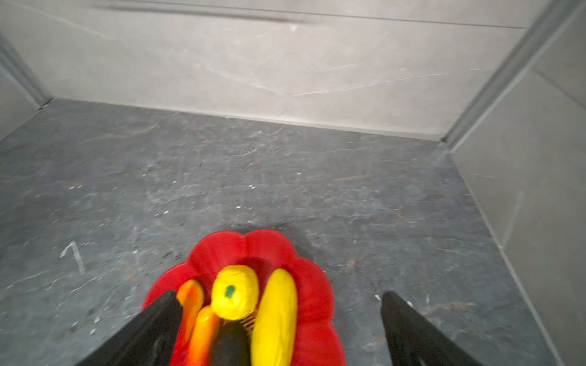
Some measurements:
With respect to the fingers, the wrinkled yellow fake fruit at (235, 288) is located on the left.
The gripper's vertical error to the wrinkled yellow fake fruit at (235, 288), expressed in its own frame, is 6 inches down.
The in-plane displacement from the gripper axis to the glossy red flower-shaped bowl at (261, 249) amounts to 1 inch to the left and 6 inches down.
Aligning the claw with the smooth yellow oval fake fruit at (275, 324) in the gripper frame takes 0 inches to the left and 7 inches down.
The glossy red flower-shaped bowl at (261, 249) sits 9 inches from the gripper's fingertips.
